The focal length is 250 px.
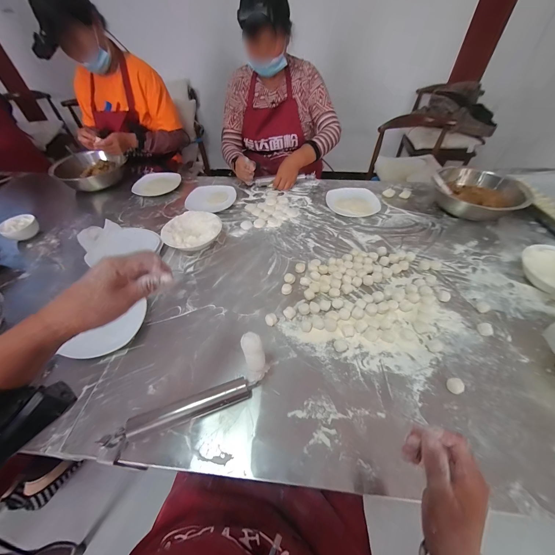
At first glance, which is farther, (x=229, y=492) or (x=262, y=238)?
(x=262, y=238)

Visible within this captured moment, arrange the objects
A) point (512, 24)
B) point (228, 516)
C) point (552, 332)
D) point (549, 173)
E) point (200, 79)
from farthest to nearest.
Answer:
point (200, 79) → point (512, 24) → point (549, 173) → point (552, 332) → point (228, 516)

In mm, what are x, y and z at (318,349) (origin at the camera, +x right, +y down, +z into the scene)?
(87, 153, 531)

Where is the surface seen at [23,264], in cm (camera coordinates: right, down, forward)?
(-72.8, -3.8, 71.7)

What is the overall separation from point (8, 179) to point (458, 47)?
7.888 ft

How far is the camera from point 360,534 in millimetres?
409

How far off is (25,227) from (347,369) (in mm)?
998

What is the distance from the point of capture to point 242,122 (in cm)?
105.1

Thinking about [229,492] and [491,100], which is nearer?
[229,492]

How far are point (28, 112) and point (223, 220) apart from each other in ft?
6.563

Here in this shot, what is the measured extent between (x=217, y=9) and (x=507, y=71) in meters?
1.824

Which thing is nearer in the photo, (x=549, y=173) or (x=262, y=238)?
(x=262, y=238)

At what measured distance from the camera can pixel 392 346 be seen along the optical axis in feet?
1.746

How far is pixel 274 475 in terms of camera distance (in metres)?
0.394

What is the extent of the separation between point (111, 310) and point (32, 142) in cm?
182.2

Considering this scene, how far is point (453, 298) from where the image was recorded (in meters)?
0.607

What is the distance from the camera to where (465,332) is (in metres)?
0.551

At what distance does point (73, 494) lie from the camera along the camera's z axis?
0.808 meters

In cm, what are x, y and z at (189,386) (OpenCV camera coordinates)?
(-16.8, 20.8, 47.5)

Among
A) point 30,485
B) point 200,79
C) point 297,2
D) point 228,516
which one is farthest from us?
point 200,79

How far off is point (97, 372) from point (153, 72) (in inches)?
42.75

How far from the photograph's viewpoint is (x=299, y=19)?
1.659m

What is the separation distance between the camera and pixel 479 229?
0.791m
